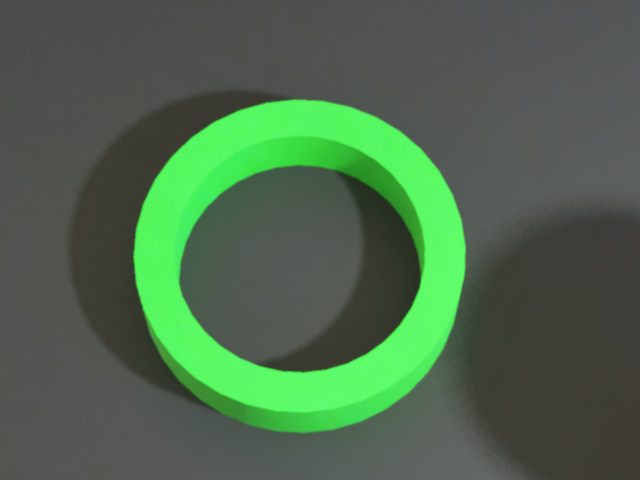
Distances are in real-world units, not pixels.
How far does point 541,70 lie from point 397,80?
47mm

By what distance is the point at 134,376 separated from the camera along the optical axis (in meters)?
0.62

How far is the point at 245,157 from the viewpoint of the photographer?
2.062 ft

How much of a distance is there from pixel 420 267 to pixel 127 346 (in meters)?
0.10

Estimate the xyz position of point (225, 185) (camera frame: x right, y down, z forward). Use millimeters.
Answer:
(-30, -17, 639)

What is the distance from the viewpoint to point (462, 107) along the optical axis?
0.65 meters

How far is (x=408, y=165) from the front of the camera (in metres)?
0.62

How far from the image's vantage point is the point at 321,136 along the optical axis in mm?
623

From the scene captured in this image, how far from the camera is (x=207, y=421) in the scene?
61.7 centimetres

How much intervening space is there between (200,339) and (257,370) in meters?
0.02

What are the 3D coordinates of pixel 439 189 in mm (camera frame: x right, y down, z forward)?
(37, -15, 617)

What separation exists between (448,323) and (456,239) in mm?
27

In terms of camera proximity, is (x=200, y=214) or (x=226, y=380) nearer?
(x=226, y=380)

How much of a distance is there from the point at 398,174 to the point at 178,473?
0.371 feet

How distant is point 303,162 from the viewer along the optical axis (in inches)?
25.33

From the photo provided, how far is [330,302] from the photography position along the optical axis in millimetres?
630

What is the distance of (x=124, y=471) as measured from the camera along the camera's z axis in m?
0.61

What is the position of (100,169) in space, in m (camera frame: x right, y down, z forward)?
(-0.070, -0.023, 0.645)

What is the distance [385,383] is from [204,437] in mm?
60

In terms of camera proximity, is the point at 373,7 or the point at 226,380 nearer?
the point at 226,380

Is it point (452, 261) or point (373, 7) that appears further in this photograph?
point (373, 7)
